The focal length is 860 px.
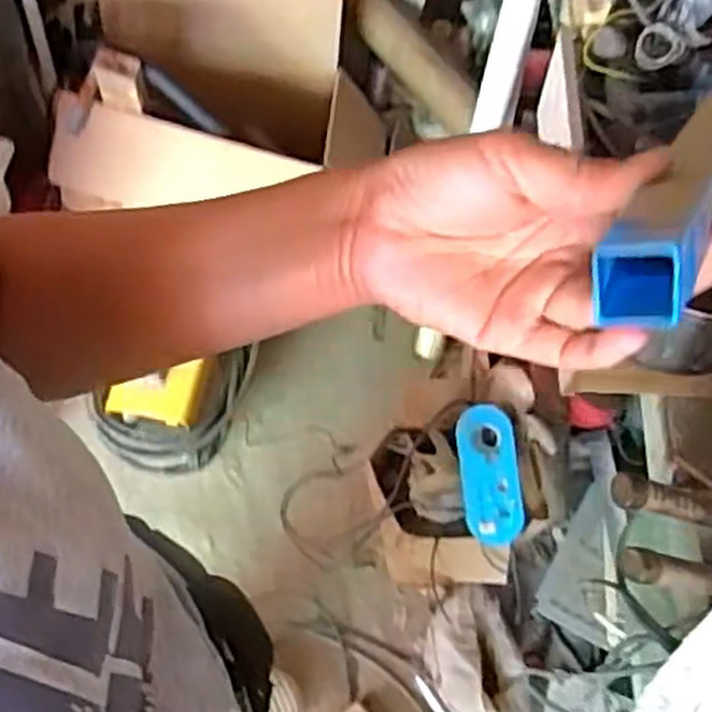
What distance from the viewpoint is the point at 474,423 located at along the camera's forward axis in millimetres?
1188

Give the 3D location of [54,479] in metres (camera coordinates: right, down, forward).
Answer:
(-0.093, 0.038, 0.253)

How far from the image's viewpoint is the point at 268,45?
5.122 feet

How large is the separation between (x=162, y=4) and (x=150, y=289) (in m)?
1.336

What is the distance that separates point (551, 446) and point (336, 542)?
404 millimetres

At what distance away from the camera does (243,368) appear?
1.386 meters

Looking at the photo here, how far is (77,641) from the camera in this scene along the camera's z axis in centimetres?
24.5

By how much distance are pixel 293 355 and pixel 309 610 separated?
45.7 centimetres

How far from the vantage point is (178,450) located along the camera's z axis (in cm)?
132.3

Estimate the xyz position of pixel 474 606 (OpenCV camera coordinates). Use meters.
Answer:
(0.177, 0.386, 1.293)

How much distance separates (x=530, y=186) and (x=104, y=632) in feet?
0.708

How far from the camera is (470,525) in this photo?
1.181m

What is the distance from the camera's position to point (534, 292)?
340 mm

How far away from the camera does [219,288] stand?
0.370 m

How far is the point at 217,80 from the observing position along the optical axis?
1641 millimetres

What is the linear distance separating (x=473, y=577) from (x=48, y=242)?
38.89 inches

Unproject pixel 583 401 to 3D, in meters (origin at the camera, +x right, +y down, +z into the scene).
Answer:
(0.338, 0.075, 1.320)

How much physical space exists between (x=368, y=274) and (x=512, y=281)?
0.188 ft
